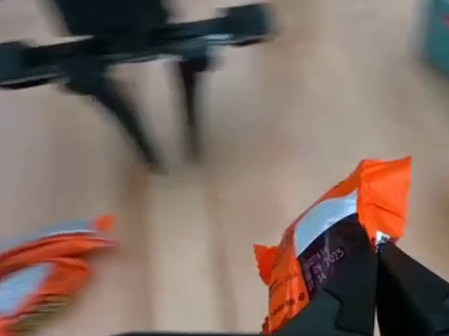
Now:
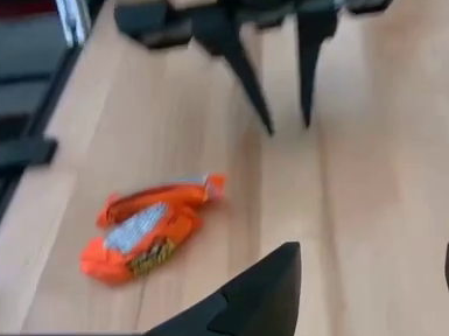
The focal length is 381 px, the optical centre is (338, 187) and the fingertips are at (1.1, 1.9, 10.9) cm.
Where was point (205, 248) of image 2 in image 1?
[97, 298]
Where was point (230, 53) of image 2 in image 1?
[104, 96]
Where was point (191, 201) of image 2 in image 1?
[76, 251]
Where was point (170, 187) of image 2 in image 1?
[51, 241]
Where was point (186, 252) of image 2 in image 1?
[76, 304]
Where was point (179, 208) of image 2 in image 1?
[62, 262]
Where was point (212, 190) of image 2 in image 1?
[100, 235]
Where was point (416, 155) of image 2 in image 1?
[301, 175]
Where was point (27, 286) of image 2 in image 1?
out of view
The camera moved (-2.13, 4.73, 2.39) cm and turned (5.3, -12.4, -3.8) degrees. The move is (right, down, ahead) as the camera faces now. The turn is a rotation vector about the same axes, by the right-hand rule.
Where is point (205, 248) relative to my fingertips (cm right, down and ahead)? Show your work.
In image 1: (97, 298)
Lens distortion: small
With the camera's turn undone = (97, 298) rotated by (-5.3, 12.4, 3.8) degrees = (188, 311)
Shift in y = 311 − 248 = 63 px
Pixels from centre = 311 − 187 = 124 px
Depth = (focal length × move down − pixels from centre × move ahead) ÷ shift = (381 × 4.73 − 124 × 2.39) ÷ 63 = (1802.13 − 296.36) ÷ 63 = 1505.77 ÷ 63 = 23.9 cm
Right of the camera = (x − centre x) × depth ÷ focal length = (205 − 338) × 23.9 ÷ 381 = -8.3 cm
Down from the camera = (y − centre y) × depth ÷ focal length = (248 − 187) × 23.9 ÷ 381 = 3.8 cm
From the fingertips = (right, down, depth) − fingertips = (-8.3, 3.8, 23.9) − (1.1, 1.9, 10.9) = (-9.4, 1.9, 13.0) cm
Between the fingers? no
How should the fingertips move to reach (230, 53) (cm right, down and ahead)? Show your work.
In image 1: (104, 96)
Lens distortion: small
With the camera's turn undone = (104, 96) rotated by (-5.3, 12.4, 3.8) degrees = (213, 129)
Shift in y = 129 − 53 = 76 px
Pixels from centre = 129 − 187 = -58 px
Depth = (focal length × move down − pixels from centre × move ahead) ÷ shift = (381 × 4.73 − (-58) × 2.39) ÷ 76 = (1802.13 − (-138.62)) ÷ 76 = 1940.75 ÷ 76 = 25.5 cm
Right of the camera = (x − centre x) × depth ÷ focal length = (230 − 338) × 25.5 ÷ 381 = -7.2 cm
Down from the camera = (y − centre y) × depth ÷ focal length = (53 − 187) × 25.5 ÷ 381 = -9.0 cm
From the fingertips = (right, down, depth) − fingertips = (-7.2, -9.0, 25.5) − (1.1, 1.9, 10.9) = (-8.3, -10.9, 14.6) cm
Between the fingers? no
